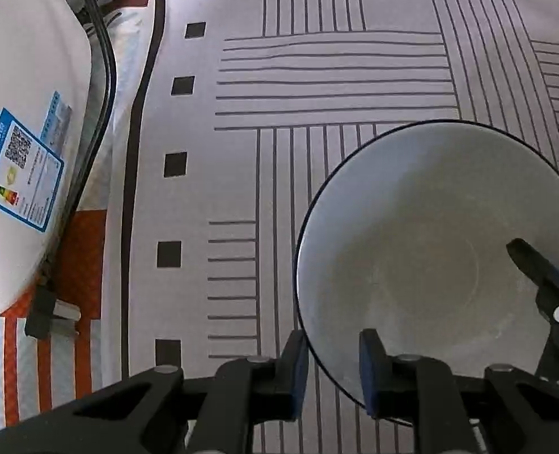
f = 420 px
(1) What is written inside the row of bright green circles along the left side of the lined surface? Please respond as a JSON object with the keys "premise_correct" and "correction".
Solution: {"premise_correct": false, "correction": "The marks along the left side of the lined surface are black squares, not bright green circles, and no writing is visible in them."}
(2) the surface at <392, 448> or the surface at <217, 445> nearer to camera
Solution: The surface at <217, 445> sits closer.
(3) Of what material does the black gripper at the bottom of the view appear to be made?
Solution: It appears to be plastic.
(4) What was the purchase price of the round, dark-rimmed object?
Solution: The price of the round object cannot be determined from the photo.
